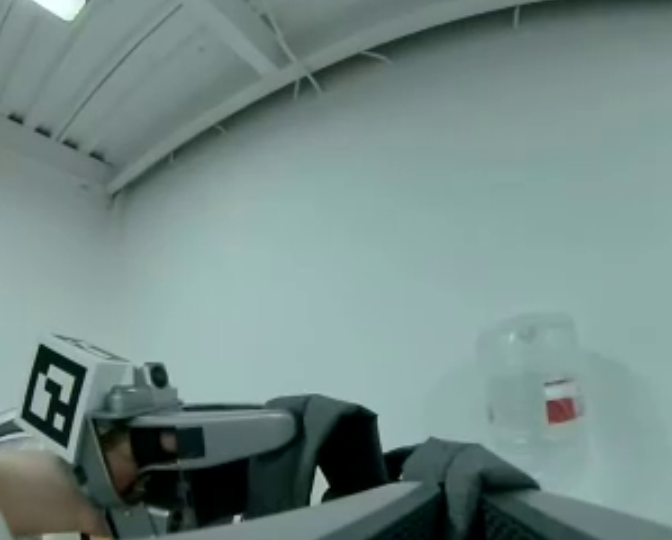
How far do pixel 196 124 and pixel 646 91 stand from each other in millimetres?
2305

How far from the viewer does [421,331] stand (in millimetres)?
1130

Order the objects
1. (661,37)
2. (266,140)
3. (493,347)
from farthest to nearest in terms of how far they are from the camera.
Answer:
(266,140), (661,37), (493,347)

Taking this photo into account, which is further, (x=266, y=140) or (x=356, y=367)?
(x=266, y=140)

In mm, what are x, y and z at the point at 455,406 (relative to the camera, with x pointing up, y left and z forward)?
(-448, -371, 995)

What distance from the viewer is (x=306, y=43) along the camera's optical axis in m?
1.620

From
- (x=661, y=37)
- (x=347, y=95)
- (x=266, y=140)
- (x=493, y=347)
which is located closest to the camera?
(x=493, y=347)

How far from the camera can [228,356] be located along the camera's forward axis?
1.686 meters

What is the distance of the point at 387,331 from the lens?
1208 mm

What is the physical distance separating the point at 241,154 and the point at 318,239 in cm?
89.3

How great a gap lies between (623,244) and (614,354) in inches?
14.28

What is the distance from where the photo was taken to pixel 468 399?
0.975 metres

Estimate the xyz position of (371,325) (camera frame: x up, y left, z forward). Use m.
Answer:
(-0.204, -0.128, 1.254)

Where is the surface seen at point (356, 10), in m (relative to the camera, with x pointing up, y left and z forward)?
(1.235, -0.012, 1.468)

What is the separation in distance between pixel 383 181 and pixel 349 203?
172 mm

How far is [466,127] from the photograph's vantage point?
1.233m

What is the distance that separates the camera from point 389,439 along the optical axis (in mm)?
1101

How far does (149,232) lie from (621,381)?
288.4 cm

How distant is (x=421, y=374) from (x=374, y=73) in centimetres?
143.8

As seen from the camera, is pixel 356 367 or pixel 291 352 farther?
pixel 291 352

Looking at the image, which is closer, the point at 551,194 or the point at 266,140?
the point at 551,194

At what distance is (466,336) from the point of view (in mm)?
1031

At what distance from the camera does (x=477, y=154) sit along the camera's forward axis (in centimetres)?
117.5
